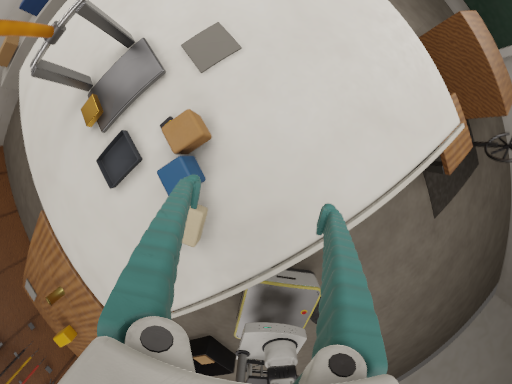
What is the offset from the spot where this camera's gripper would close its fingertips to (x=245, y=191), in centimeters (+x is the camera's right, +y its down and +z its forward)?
(-3.5, -1.9, 22.3)

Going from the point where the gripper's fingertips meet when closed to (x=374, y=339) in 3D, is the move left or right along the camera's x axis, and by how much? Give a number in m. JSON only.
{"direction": "right", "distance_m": 0.039}

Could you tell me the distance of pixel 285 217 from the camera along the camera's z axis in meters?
0.536

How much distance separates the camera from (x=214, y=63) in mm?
455

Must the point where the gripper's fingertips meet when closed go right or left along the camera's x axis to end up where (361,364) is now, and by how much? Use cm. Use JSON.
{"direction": "right", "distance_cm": 2.5}

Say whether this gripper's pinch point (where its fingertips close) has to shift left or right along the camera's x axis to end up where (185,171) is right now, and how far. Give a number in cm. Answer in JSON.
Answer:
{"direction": "left", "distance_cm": 16.7}

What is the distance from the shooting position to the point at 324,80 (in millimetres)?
461

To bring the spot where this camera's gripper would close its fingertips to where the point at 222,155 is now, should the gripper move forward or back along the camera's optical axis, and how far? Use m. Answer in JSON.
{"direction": "forward", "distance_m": 0.207}

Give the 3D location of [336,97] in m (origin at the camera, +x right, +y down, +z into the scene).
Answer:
(0.227, -0.267, 0.469)

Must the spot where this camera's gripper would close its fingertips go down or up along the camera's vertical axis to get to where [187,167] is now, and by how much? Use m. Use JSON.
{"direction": "up", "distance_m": 0.074}

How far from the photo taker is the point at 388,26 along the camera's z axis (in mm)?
400

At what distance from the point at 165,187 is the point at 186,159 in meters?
0.084

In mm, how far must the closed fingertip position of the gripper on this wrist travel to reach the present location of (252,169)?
226

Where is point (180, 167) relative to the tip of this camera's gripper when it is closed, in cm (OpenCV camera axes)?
(-17.9, -7.4, 11.5)

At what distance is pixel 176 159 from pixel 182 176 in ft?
0.138

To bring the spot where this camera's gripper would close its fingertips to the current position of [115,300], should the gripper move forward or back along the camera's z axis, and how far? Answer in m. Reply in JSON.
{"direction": "back", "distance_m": 0.256}

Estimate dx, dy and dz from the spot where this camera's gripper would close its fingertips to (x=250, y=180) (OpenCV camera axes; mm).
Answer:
(-21, -49, 217)

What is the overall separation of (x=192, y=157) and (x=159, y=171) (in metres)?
0.099

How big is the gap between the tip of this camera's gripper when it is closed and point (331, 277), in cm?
20.5

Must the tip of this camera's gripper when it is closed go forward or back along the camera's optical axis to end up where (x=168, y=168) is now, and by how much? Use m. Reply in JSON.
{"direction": "forward", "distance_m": 0.116}
